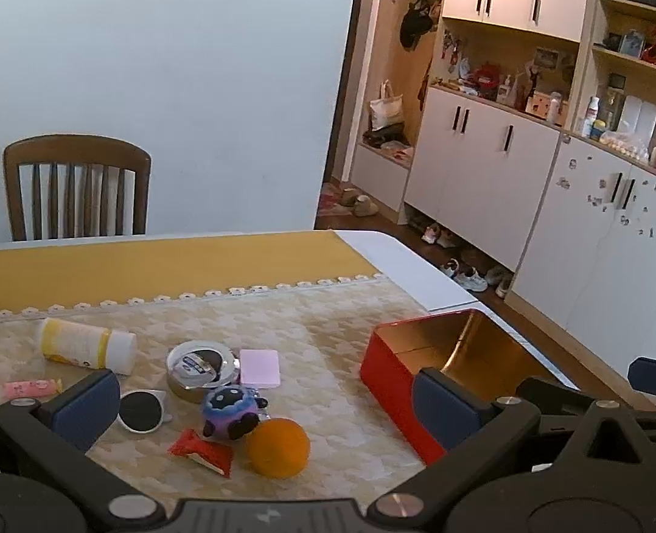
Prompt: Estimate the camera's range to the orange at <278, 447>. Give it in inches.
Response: 13.9 inches.

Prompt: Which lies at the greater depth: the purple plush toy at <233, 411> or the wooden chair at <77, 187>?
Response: The wooden chair.

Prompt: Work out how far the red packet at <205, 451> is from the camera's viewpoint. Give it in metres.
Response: 0.354 metres.

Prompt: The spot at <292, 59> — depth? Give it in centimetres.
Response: 136.0 centimetres.

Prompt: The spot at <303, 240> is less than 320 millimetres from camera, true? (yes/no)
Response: No.

